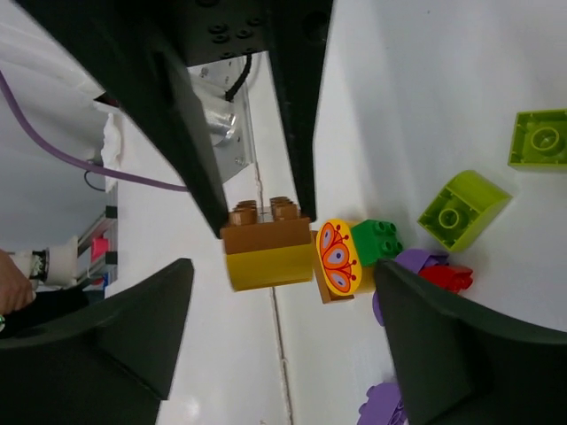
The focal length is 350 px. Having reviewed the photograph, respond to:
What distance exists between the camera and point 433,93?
26.5 centimetres

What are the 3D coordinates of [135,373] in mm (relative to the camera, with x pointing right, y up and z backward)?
(-42, -42, -93)

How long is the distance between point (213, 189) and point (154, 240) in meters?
0.547

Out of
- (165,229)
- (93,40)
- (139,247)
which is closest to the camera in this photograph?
(93,40)

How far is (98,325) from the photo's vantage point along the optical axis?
3.14 inches

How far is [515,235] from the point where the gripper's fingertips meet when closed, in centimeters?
15.9

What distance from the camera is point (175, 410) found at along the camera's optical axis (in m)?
0.512

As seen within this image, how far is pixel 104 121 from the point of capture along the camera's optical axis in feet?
3.736

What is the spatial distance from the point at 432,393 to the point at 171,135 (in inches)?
4.32

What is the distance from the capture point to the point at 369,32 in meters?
0.316

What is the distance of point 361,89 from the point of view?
31.8cm

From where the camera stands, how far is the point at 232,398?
1.347 ft

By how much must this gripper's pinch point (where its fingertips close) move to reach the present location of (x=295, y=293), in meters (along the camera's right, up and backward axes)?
(0.008, -0.057, -0.207)

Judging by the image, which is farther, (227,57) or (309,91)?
(227,57)

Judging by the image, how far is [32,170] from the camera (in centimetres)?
126.2

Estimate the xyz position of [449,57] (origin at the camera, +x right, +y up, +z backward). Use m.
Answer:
(0.119, 0.119, -0.258)

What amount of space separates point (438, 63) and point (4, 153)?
4.600 ft

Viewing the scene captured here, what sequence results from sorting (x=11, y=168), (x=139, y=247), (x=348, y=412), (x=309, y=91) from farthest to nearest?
(x=11, y=168) > (x=139, y=247) > (x=348, y=412) > (x=309, y=91)

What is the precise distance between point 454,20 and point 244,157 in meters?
0.257

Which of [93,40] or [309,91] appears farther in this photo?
[309,91]

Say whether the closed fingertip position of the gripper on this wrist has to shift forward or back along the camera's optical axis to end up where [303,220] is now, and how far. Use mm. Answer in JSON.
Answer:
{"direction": "back", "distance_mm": 25}

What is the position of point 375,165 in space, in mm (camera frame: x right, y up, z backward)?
(73, 44, -299)

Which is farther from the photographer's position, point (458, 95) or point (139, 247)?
point (139, 247)

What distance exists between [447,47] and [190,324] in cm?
45.8

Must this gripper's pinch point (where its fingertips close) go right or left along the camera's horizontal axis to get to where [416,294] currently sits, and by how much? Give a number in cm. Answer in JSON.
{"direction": "right", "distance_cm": 4.1}

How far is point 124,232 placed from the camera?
765 millimetres

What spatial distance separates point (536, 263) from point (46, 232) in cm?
192.8
